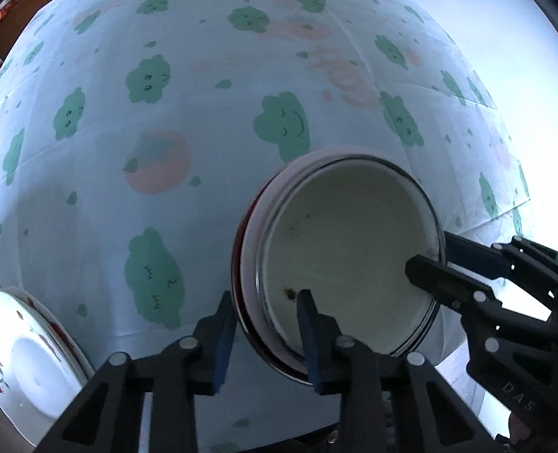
**Could you work out the distance between the nested bowls at 348,252 and the spot at 178,128?
1: 7.2 centimeters
2: 15.5 centimeters
3: 72.2 centimeters
4: 33.4 centimeters**
2: 15.5 centimeters

**Could you work out the distance between the spot at 346,63 and the spot at 241,130?
1: 14.4 centimeters
2: 23.4 centimeters**
1: 14.4 centimeters

**Could you work out the distance between the spot at 337,260 and the spot at 240,77?
1: 17.1 centimeters
2: 10.0 centimeters**
1: 17.1 centimeters

